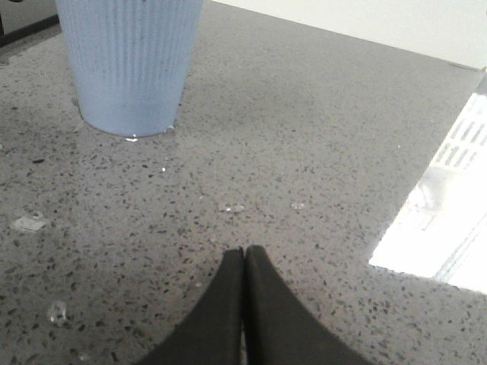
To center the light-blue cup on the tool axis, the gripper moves 5.4 centimeters left and 6.6 centimeters up.
